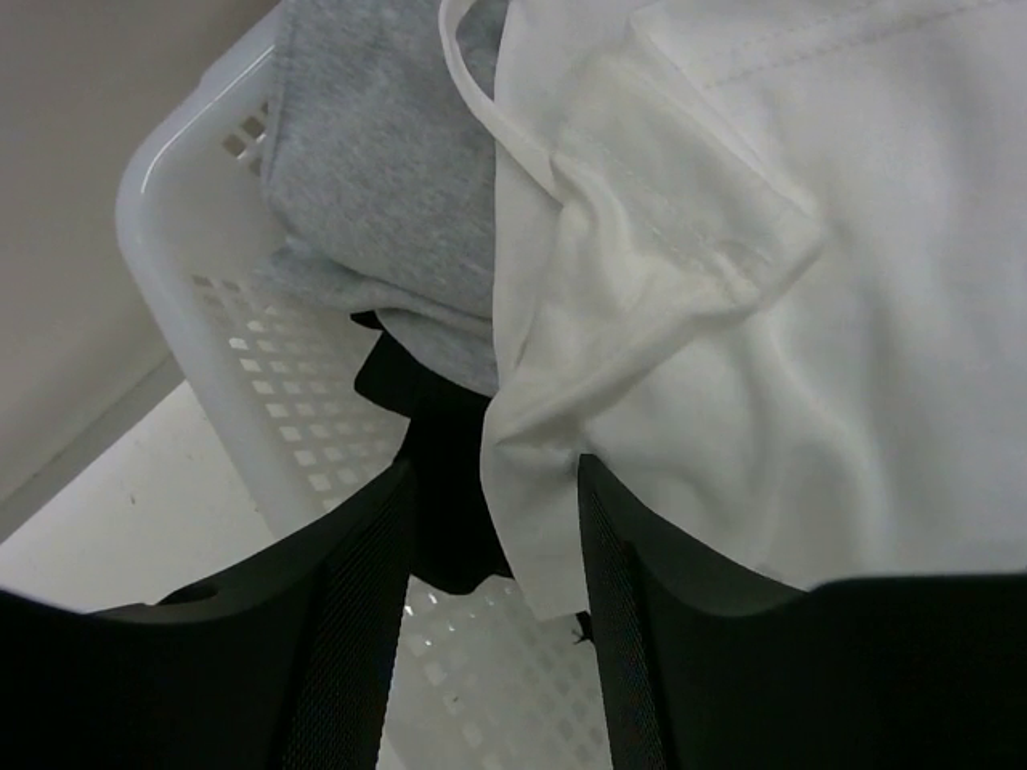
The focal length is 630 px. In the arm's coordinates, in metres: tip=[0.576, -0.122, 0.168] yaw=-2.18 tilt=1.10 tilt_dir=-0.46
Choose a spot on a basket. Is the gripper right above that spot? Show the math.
Basket: pixel (493, 685)
Spot straight below the gripper: (495, 472)
Offset right in the picture ≈ -0.025 m
Offset up in the picture ≈ -0.065 m
Picture right, in the arm's axes = (cos(yaw), sin(yaw)) = (cos(-2.18), sin(-2.18)) = (-0.572, -0.820)
Picture up, in the arm's axes = (-sin(yaw), cos(yaw)) = (0.820, -0.572)
Move = offset right · picture right + offset up · picture up = -0.025 · (-0.572, -0.820) + (-0.065) · (0.820, -0.572) = (-0.039, 0.058) m
New position = tip + move = (0.576, -0.122) + (-0.039, 0.058) = (0.537, -0.064) m
Distance to move = √((-0.039)² + 0.058²) = 0.070 m
Lined up (within 0.02 m)? 0.070 ≥ 0.02, so no
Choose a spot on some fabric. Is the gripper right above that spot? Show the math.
Fabric: pixel (379, 164)
Spot straight below the gripper: (495, 472)
Offset right in the picture ≈ -0.045 m
Offset up in the picture ≈ 0.101 m
Picture right, in the arm's axes = (cos(yaw), sin(yaw)) = (cos(-2.18), sin(-2.18)) = (-0.572, -0.820)
Picture up, in the arm's axes = (-sin(yaw), cos(yaw)) = (0.820, -0.572)
Move = offset right · picture right + offset up · picture up = -0.045 · (-0.572, -0.820) + 0.101 · (0.820, -0.572) = (0.109, -0.021) m
New position = tip + move = (0.576, -0.122) + (0.109, -0.021) = (0.685, -0.143) m
Distance to move = √(0.109² + (-0.021)²) = 0.111 m
Lined up (within 0.02 m)? 0.111 ≥ 0.02, so no
